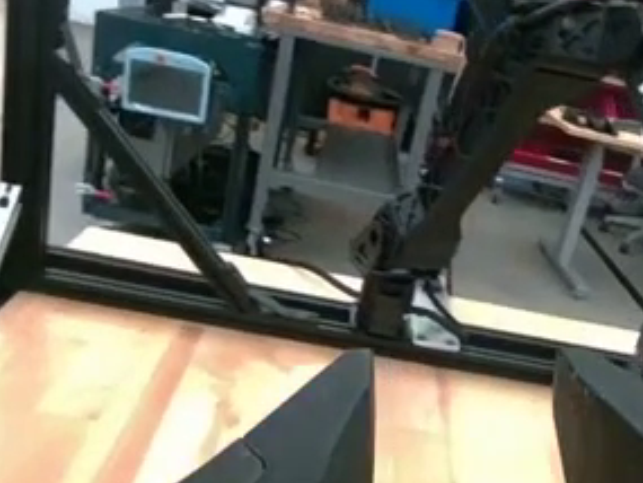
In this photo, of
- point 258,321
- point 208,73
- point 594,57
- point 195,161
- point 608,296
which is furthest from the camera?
point 608,296

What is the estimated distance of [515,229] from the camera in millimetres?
3988

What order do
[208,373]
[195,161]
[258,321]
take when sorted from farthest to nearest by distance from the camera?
[195,161] > [258,321] > [208,373]

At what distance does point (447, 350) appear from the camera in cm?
72.9

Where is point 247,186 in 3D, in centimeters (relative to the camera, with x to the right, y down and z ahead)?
(-29.5, -22.4, 303.3)

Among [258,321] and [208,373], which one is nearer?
[208,373]

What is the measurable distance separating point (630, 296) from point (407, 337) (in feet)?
9.383

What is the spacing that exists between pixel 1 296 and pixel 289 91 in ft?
7.322

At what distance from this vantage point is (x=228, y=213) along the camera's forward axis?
2904mm

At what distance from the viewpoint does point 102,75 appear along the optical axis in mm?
2673

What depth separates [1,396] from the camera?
1.897 feet

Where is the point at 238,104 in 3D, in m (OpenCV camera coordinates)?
(-0.298, -0.499, 2.730)

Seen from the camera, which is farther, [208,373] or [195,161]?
[195,161]

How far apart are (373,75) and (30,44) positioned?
10.905 ft

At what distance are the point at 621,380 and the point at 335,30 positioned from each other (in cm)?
269.9

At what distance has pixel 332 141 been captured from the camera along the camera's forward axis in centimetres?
361.0

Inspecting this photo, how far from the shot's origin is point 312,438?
0.074m

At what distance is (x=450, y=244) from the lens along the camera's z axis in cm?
68.1

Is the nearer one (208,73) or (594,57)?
(594,57)

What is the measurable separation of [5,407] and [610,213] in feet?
13.133

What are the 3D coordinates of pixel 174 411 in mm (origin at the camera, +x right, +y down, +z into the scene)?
(-115, 136, 594)

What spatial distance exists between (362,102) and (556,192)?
151.6cm

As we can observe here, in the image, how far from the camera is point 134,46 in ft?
8.458
